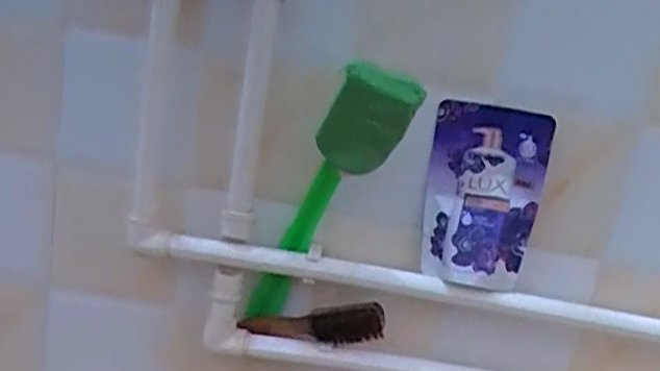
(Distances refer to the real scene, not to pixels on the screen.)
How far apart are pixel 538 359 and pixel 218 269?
345 millimetres

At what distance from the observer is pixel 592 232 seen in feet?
2.310

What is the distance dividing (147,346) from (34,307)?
0.396ft

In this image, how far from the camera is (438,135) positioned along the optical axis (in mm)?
703

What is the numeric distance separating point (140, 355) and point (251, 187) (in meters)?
0.214

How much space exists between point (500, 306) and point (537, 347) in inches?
2.60

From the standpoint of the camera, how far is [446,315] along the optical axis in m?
0.696

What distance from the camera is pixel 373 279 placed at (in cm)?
67.5

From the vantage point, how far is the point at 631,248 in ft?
2.333

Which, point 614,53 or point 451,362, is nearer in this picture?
point 614,53

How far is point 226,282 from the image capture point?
0.674 m

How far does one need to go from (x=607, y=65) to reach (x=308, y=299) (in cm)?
37.2

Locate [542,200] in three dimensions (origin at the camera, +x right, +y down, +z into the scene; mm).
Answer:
(213, 15, 683)

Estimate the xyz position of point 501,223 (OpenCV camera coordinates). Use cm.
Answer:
(17.2, 3.8, 68.8)

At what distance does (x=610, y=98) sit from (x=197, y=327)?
1.545ft

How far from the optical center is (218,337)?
711 mm

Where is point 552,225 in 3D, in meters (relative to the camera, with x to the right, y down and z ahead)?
(0.225, 0.041, 0.693)

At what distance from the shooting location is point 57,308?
70.3cm

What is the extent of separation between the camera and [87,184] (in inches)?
24.72

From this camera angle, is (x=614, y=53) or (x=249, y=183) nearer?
(x=614, y=53)
